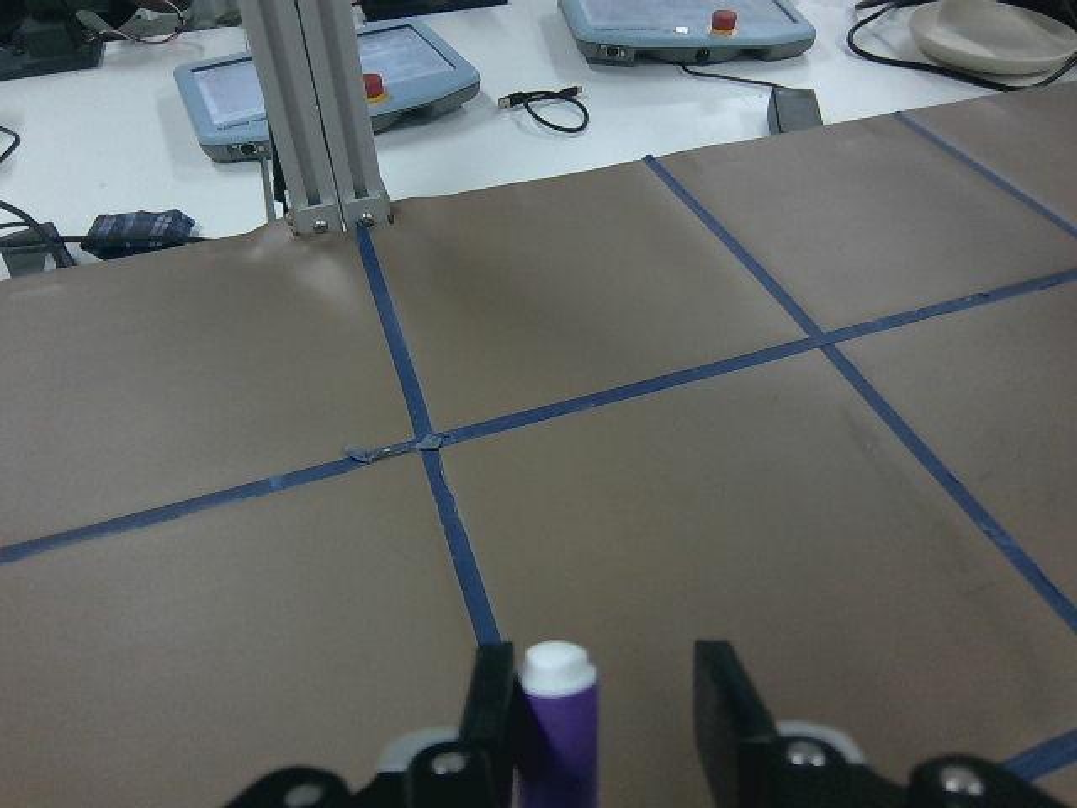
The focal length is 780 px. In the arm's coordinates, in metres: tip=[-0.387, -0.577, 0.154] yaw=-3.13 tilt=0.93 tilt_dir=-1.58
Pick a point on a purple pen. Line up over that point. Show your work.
Purple pen: at (557, 721)
Where the gripper would land: (603, 686)
Offset right in the picture ≈ -0.010 m
Offset up in the picture ≈ -0.013 m
Picture right, in the arm's axes = (cos(yaw), sin(yaw)) = (cos(-3.13), sin(-3.13)) = (-1.000, -0.012)
Picture up, in the arm's axes = (-sin(yaw), cos(yaw)) = (0.012, -1.000)
Move = offset right · picture right + offset up · picture up = -0.010 · (-1.000, -0.012) + (-0.013) · (0.012, -1.000) = (0.010, 0.013) m
New position = tip + move = (-0.387, -0.577) + (0.010, 0.013) = (-0.377, -0.564) m
Distance to move = √(0.010² + 0.013²) = 0.016 m
Lined up before moving (within 0.02 m)? 0.016 < 0.02, so yes
